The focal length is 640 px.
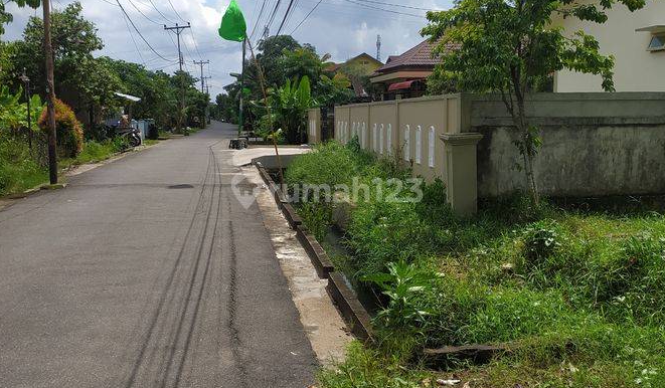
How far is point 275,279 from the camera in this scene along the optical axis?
741 centimetres

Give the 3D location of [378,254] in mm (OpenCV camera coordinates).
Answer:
(583, 768, 8081)

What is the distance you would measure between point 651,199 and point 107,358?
8.97 metres

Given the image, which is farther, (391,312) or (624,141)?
(624,141)

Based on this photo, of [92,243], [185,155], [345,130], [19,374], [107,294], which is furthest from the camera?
[185,155]

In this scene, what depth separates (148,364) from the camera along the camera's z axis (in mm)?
4785

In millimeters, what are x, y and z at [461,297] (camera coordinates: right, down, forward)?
(1142, 915, 5692)

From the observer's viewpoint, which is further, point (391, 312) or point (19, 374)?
point (391, 312)

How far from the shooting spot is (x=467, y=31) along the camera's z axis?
9464 millimetres

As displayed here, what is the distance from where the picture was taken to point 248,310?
6.23m

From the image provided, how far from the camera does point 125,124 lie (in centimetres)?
3669

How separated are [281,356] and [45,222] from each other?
23.8ft

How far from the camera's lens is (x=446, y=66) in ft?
31.1

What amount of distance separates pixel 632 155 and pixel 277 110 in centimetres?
2438

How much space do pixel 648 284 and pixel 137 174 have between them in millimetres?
15610

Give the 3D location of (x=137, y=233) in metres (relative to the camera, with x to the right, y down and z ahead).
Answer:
(-2.99, 0.61, 9.78)

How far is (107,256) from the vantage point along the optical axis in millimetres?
8215

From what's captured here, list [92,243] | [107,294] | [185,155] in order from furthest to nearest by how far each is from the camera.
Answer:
[185,155] > [92,243] > [107,294]

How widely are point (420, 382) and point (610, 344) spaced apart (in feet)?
4.90

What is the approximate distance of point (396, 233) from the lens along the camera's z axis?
8558mm

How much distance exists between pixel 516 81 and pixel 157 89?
46138 mm

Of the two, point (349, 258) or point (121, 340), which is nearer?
point (121, 340)

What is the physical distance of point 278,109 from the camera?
3314 cm
